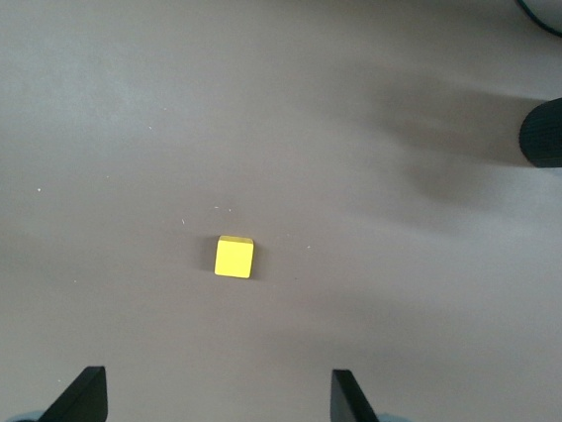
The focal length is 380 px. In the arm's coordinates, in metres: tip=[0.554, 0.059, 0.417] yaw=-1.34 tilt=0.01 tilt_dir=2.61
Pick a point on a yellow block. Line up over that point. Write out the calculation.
Yellow block: at (235, 252)
Going straight down, the gripper lands at: (239, 248)
Offset right in the picture ≈ -0.005 m
Offset up in the picture ≈ -0.004 m
Picture right, in the arm's axes = (cos(yaw), sin(yaw)) = (cos(-1.34), sin(-1.34)) = (0.229, -0.973)
Picture up, in the arm's axes = (-sin(yaw), cos(yaw)) = (0.973, 0.229)
Move = offset right · picture right + offset up · picture up = -0.005 · (0.229, -0.973) + (-0.004) · (0.973, 0.229) = (-0.005, 0.004) m
New position = tip + move = (0.554, 0.059) + (-0.005, 0.004) = (0.549, 0.063) m
Length of the move = √((-0.005)² + 0.004²) = 0.006 m
Lined up before moving (within 0.02 m)? 0.006 < 0.02, so yes
